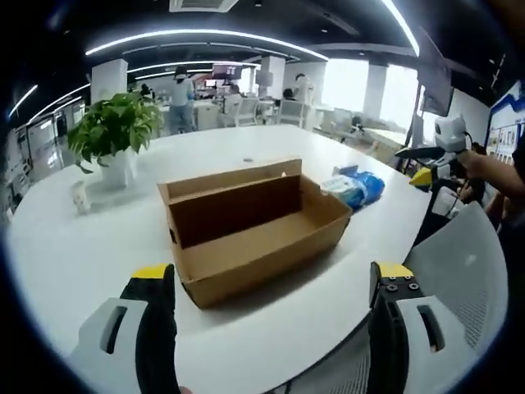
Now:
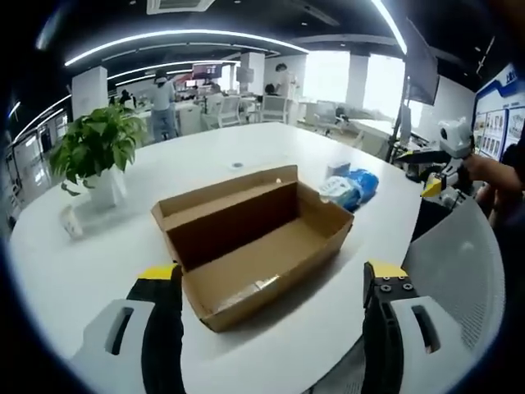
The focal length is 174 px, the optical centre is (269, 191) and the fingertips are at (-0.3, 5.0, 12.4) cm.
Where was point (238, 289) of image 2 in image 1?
[227, 266]
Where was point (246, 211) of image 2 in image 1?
[247, 197]
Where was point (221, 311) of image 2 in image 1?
[203, 278]
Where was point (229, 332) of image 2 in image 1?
[215, 310]
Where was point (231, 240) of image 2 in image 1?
[231, 224]
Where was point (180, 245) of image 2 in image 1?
[179, 220]
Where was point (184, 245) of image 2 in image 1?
[184, 221]
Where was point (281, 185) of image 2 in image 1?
[284, 176]
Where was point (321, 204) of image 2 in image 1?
[321, 197]
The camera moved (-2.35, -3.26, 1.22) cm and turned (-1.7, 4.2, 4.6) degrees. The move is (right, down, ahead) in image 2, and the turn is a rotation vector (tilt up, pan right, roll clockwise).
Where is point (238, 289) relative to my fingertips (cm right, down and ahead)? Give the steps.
Same point in image 1: (227, 266)
Lens distortion: too large to triangulate
Depth by eye ≈ 25.1 cm
Right of the camera ≈ -5.1 cm
Down from the camera ≈ 16.3 cm
From the fingertips = (right, down, depth) - fingertips = (-5.1, 16.3, 25.1) - (-0.3, 5.0, 12.4) = (-4.8, 11.3, 12.7) cm
Would closing now pinch that exact spot? no
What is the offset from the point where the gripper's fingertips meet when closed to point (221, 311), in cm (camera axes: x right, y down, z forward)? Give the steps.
Same point in image 1: (203, 278)
Lens distortion: too large to triangulate
Depth by eye ≈ 14.9 cm
Right of the camera ≈ -5.2 cm
Down from the camera ≈ 13.0 cm
From the fingertips = (right, down, depth) - fingertips = (-5.2, 13.0, 14.9) - (-0.3, 5.0, 12.4) = (-4.9, 8.0, 2.5) cm
Would closing now pinch that exact spot? no
